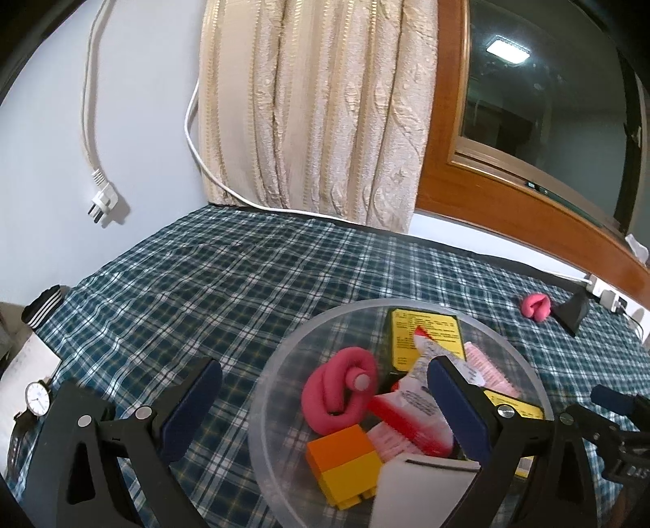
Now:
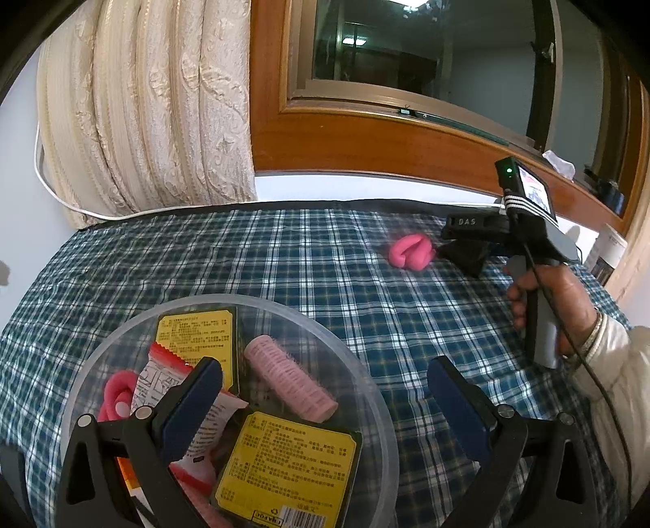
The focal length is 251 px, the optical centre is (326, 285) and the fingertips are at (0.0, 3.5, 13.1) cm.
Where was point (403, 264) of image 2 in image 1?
[531, 315]
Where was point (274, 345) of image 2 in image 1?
[478, 350]
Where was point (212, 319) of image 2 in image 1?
[442, 321]
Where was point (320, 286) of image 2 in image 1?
[481, 318]
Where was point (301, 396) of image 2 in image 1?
[502, 386]
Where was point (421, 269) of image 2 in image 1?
[541, 321]
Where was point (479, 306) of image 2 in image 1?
[577, 357]
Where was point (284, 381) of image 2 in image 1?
[491, 375]
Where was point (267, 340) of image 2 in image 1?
[475, 346]
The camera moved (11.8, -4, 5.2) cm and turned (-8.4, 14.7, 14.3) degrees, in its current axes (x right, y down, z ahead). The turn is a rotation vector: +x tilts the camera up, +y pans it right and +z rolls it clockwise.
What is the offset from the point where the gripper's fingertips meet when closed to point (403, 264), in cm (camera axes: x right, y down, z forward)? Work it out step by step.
Match in image 1: (531, 315)
Lens distortion: too large to triangulate
Depth by eye: about 26.3 cm
Right of the camera: about 8.4 cm
Down from the camera: about -2.3 cm
Offset = (right, down, depth) - fingertips = (8.4, -2.3, 26.3) - (0.0, 3.5, 13.1) = (8.4, -5.8, 13.2) cm
Between the fingers? no
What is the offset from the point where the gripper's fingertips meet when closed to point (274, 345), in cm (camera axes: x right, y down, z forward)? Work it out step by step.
Match in image 1: (478, 350)
Lens distortion: too large to triangulate
Depth by eye: about 15.5 cm
Right of the camera: about -3.3 cm
Down from the camera: about 3.9 cm
Offset = (right, down, depth) - fingertips = (-3.3, 3.9, 15.5) - (0.0, 3.5, 13.1) = (-3.3, 0.4, 2.4) cm
Between the fingers? no
